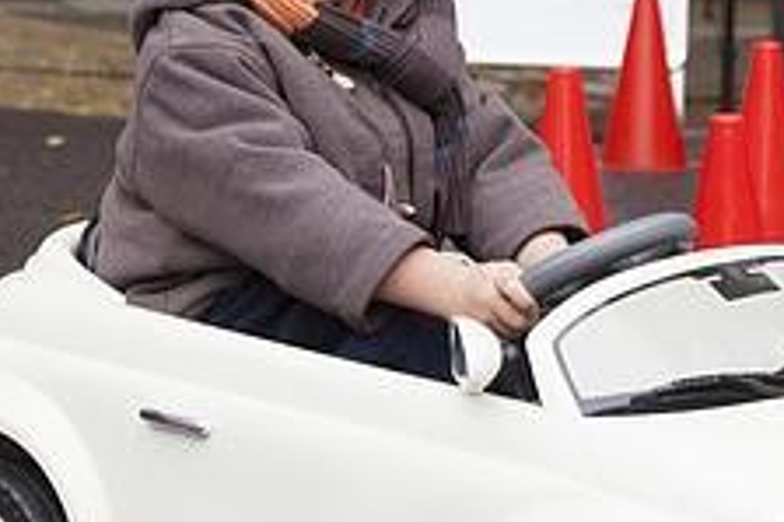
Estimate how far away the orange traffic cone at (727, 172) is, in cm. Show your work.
Edges: (715, 114), (730, 245)
Actual size ≈ 33.2 cm
Size in the image = √((730 − 715)² + (245 − 114)²) = 132 px
Focal length ≈ 2750 px
Depth = focal length × actual size / size in the image = 2750 × 33.2 / 132 = 691.7 cm
